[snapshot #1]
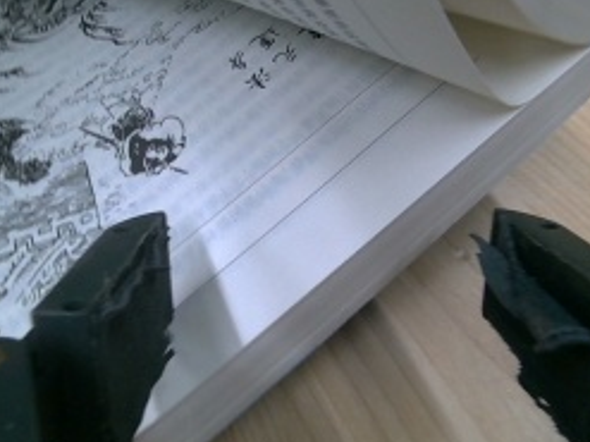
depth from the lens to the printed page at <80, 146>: 13.5 centimeters.
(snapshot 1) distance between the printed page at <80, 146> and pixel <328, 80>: 6.7 centimeters.
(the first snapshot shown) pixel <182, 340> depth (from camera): 9.0 centimeters.
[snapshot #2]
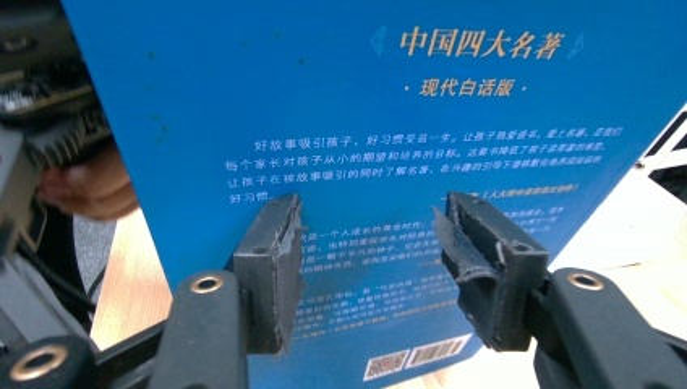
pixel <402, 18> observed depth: 8.6 centimeters.
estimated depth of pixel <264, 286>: 7.0 centimeters.
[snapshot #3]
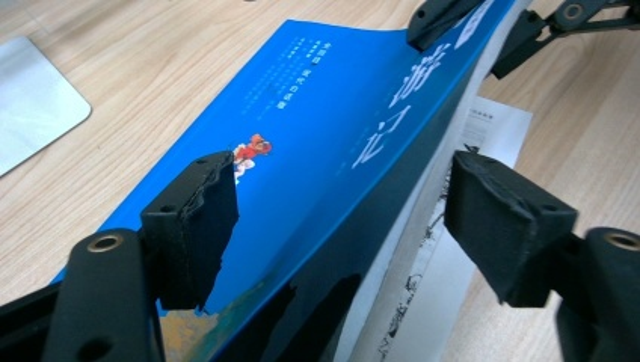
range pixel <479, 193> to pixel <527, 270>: 2.1 centimeters.
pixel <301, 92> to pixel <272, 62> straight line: 3.9 centimeters.
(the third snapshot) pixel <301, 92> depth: 18.9 centimeters.
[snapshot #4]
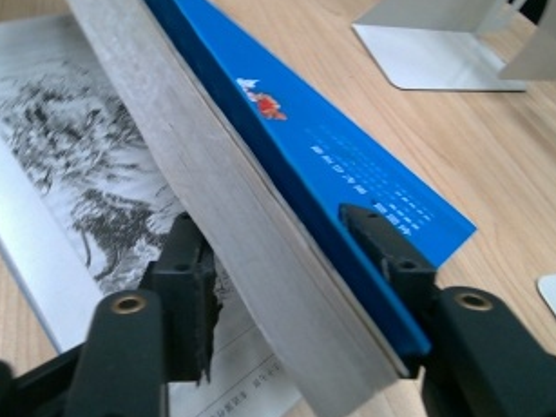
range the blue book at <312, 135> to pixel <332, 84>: 10.5 centimeters.
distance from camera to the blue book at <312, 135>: 19.2 centimeters.
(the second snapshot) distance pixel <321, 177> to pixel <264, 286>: 4.7 centimeters.
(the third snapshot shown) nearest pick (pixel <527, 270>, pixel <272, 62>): Pixel <527, 270>.
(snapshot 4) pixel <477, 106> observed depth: 31.1 centimeters.
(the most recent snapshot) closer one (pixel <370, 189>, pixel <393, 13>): Pixel <370, 189>.
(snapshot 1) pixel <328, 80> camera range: 13.1 centimeters.
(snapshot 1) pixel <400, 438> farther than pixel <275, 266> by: 2.6 centimeters.
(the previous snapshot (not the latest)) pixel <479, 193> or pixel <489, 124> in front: Pixel <479, 193>.
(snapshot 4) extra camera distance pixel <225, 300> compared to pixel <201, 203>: 7.1 centimeters.
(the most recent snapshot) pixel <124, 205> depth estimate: 16.6 centimeters.
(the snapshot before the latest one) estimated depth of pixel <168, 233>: 7.2 centimeters.
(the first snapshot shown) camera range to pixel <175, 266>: 9.8 centimeters.
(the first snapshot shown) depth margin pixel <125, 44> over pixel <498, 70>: 3.4 centimeters.
